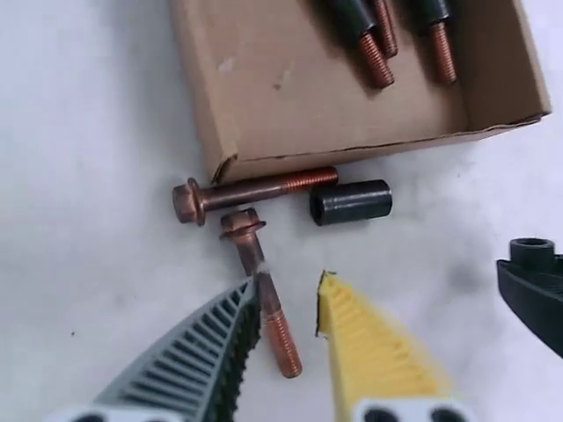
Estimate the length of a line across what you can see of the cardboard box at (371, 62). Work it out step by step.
Physical size ~ 15.5 cm
Opposite edges: (192, 91), (531, 37)
Apparent size = sqrt((531 - 192)**2 + (91 - 37)**2) = 343 px
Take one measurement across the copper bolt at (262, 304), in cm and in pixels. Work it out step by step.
Physical size ~ 7.3 cm
Opposite edges: (238, 211), (278, 367)
Apparent size = sqrt((278 - 238)**2 + (367 - 211)**2) = 161 px
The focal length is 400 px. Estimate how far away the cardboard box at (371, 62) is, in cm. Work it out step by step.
Distance = focal length * physical size / apparent size = 400 * 15.5 / 343 = 18.1 cm
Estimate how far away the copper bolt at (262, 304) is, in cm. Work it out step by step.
Distance = focal length * physical size / apparent size = 400 * 7.3 / 161 = 18.1 cm
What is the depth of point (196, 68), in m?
0.148
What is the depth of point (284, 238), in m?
0.187
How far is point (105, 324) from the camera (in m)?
0.159
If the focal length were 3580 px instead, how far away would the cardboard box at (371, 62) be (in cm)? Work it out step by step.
Distance = focal length * physical size / apparent size = 3580 * 15.5 / 343 = 161.8 cm
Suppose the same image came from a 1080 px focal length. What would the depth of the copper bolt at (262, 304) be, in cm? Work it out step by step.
Distance = focal length * physical size / apparent size = 1080 * 7.3 / 161 = 49.0 cm
